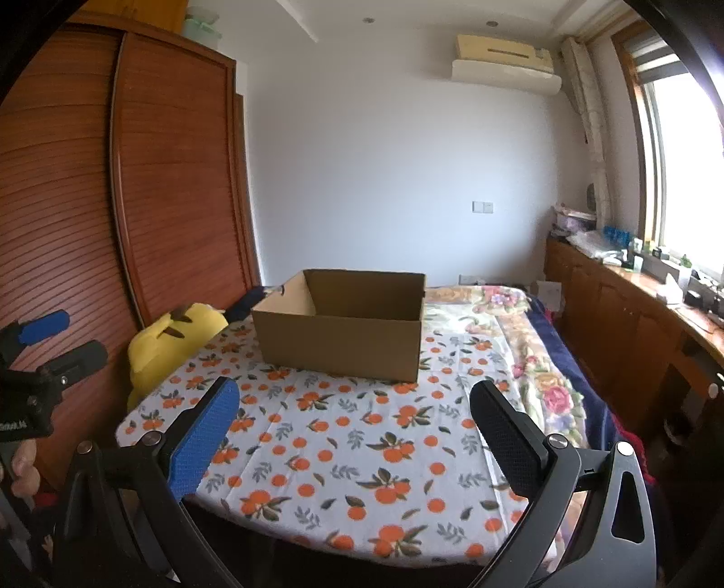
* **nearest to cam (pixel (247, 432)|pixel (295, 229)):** pixel (247, 432)
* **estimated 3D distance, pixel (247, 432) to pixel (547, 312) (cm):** 141.0
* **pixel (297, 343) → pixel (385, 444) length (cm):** 23.5
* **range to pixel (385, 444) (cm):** 34.3
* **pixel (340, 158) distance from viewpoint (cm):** 199.1
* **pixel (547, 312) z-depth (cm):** 117.5
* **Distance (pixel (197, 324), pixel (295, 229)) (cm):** 169.2
